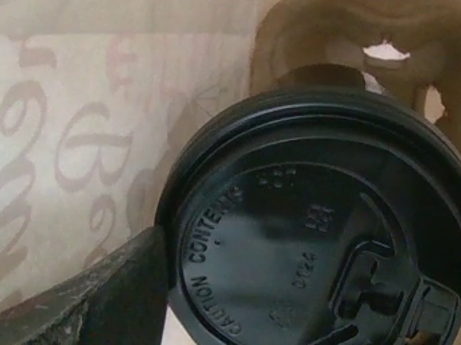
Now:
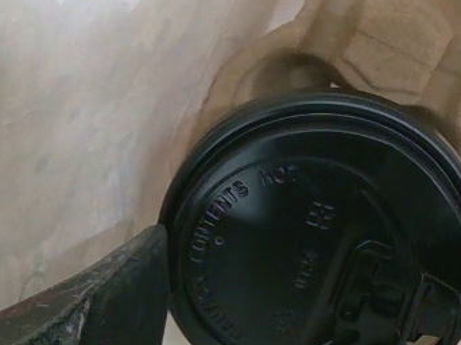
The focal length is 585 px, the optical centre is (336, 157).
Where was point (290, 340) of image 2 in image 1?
moved
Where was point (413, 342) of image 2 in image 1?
moved
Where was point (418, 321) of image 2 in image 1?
moved
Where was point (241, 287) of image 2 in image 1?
moved
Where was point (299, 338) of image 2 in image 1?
moved
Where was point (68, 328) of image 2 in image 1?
on the gripper
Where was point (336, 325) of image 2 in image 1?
moved
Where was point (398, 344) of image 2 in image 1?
moved
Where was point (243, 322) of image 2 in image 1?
moved
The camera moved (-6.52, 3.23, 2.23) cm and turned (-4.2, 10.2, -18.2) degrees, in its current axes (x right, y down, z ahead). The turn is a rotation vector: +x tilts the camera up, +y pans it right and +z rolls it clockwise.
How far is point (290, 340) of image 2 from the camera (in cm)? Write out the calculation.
Same point in image 1: it moved, so can't triangulate
Estimated depth: about 14.6 cm
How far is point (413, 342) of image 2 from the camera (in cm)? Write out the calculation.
Same point in image 1: it moved, so can't triangulate
Estimated depth: about 14.5 cm
